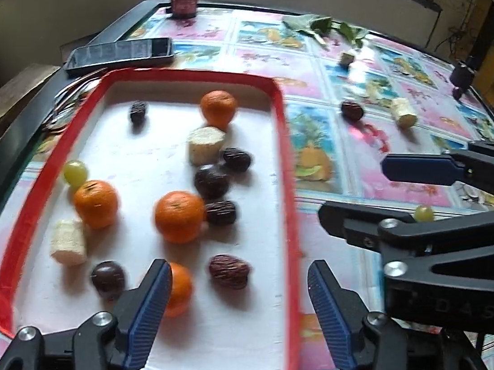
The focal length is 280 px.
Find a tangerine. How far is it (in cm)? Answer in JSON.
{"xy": [219, 106], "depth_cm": 24.6}
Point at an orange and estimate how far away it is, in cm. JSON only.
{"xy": [179, 210], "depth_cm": 17.4}
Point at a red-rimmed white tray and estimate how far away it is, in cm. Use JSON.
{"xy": [236, 340], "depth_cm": 15.8}
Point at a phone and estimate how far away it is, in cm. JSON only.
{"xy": [144, 51], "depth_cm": 35.1}
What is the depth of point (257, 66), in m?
0.364
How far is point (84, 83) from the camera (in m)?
0.297
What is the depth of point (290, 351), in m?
0.143
